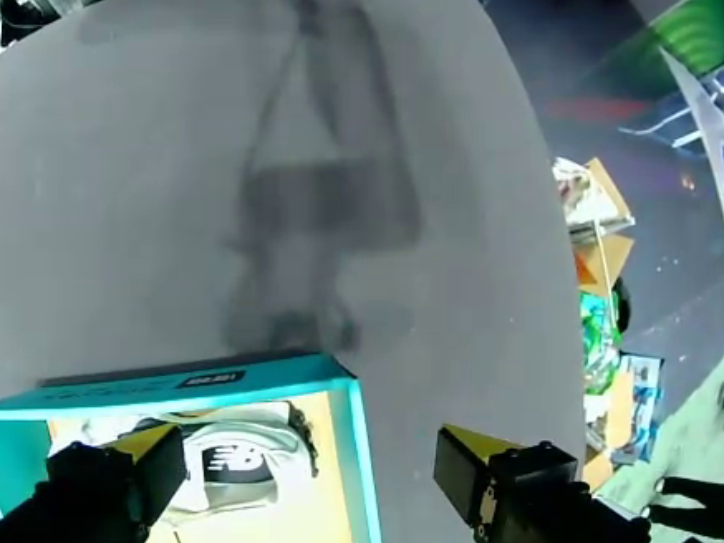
The z-distance from the camera to the white shoe seen at <231, 466> is 0.274 m.
The point at <60, 128> has a depth from the camera of 0.311 m.
Seen from the camera, the point at <620, 399> lies further off than the point at <322, 467> by about 0.768 m.
The range from the camera to the point at <527, 52> is 1.695 m.
The real-world distance between the white shoe seen at <231, 466> and the point at <370, 333> is approximately 0.197 m.
The z-distance from the camera to the point at <343, 221> is 0.377 m.
Relative to the camera, the point at <370, 333> sits at a depth of 0.369 m.
